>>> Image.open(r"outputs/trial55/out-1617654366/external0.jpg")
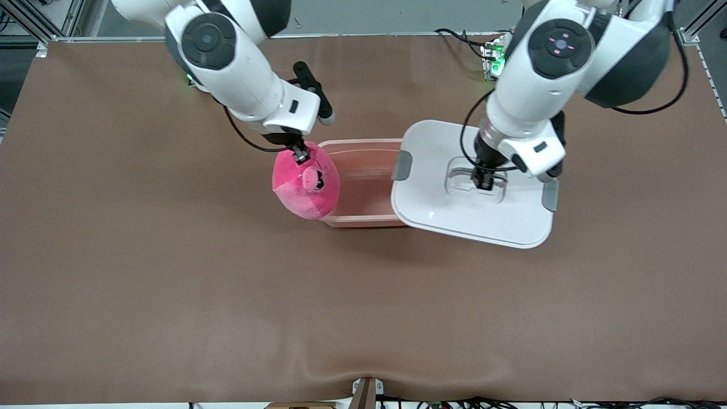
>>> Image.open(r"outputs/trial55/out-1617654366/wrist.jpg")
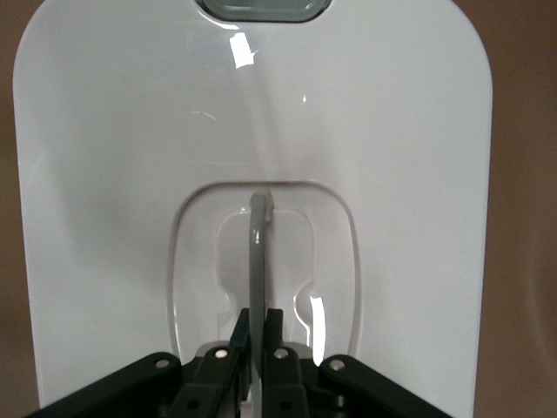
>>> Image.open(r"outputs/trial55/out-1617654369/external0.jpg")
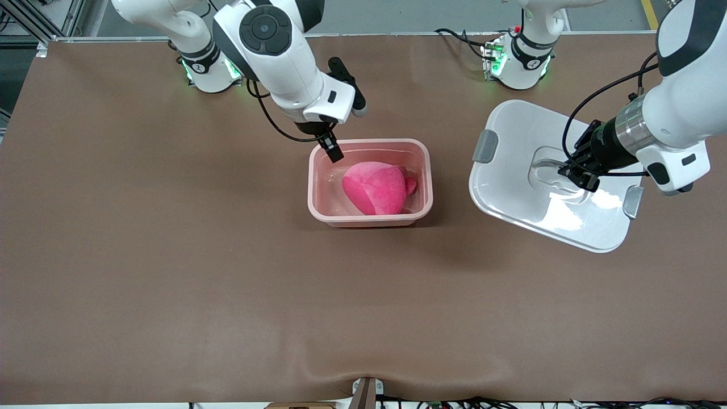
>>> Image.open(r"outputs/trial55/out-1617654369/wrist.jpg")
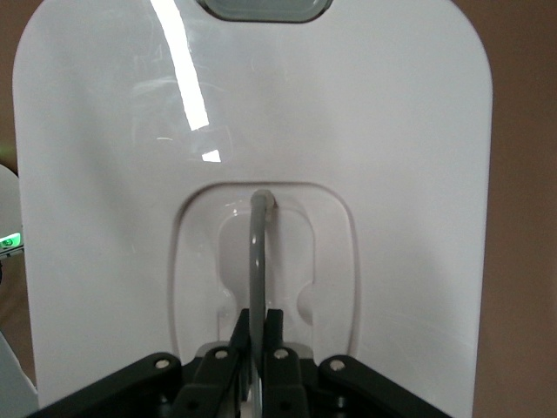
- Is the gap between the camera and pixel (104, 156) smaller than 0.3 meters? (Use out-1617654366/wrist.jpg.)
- yes
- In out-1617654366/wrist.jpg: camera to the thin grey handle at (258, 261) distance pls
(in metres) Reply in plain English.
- 0.15 meters, roughly.
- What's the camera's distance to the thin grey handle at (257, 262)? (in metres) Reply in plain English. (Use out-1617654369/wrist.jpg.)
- I'd estimate 0.15 meters.
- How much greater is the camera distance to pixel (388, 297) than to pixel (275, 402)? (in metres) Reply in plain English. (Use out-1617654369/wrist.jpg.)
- I'd say 0.08 meters.
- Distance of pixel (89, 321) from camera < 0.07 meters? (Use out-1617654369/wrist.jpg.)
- no
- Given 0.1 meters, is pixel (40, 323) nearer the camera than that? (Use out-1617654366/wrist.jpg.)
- no
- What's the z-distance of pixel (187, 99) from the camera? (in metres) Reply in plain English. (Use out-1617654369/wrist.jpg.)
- Roughly 0.16 meters from the viewpoint.
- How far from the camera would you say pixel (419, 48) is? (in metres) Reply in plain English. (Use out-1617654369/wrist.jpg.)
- About 0.15 meters.
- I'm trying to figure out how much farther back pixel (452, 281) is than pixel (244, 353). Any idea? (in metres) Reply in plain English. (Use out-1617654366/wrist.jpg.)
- 0.04 meters farther.
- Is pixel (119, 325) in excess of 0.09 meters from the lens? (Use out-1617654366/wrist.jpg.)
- yes
